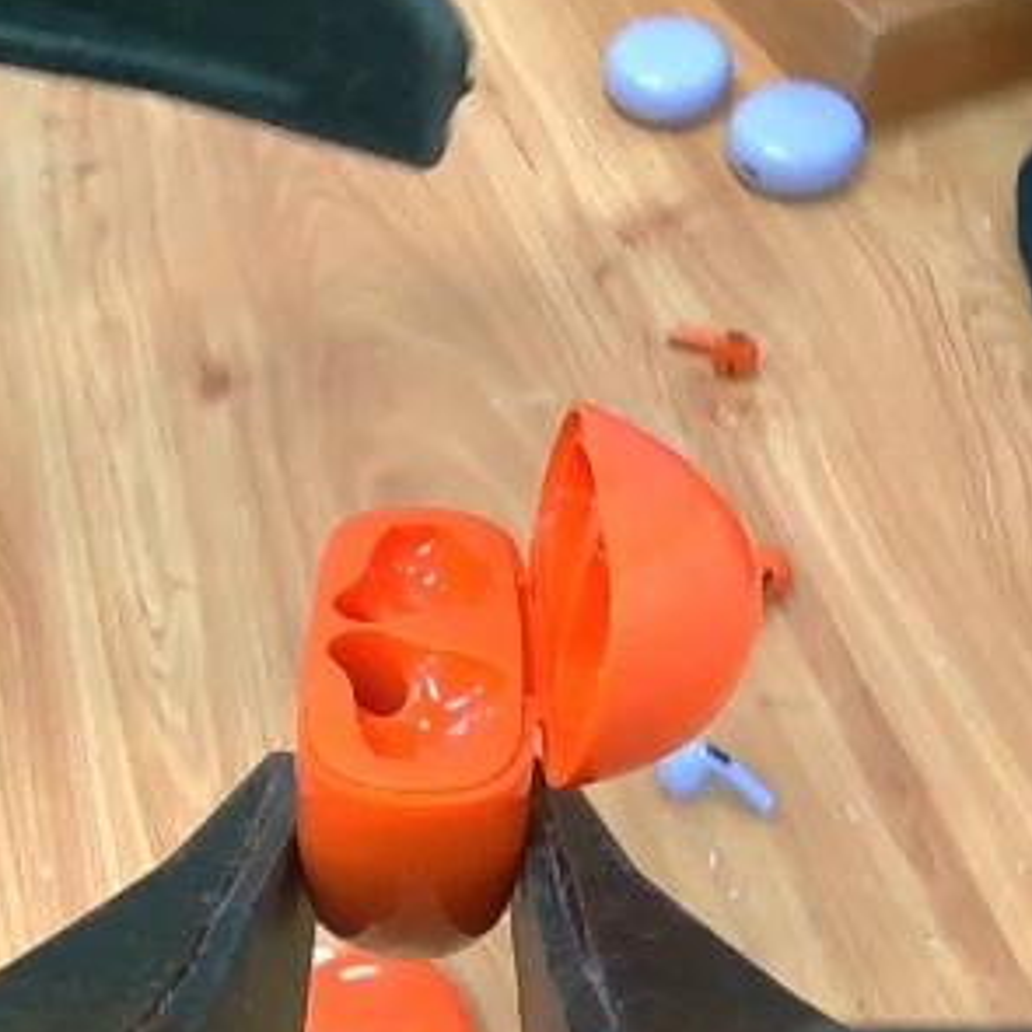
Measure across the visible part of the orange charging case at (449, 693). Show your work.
Physical size ≈ 4.6 cm
Edge pixels: (299, 834), (693, 467)
Apparent size = √((693 − 299)² + (834 − 467)²) = 538 px
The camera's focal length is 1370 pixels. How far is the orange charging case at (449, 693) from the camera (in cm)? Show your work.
Distance from the camera = focal length × physical size / apparent size = 1370 × 4.6 / 538 = 11.7 cm
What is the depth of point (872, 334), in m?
0.46
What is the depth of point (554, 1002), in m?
0.09
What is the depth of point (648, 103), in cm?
51.6
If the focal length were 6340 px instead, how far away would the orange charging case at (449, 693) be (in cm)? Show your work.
Distance from the camera = focal length × physical size / apparent size = 6340 × 4.6 / 538 = 54.2 cm
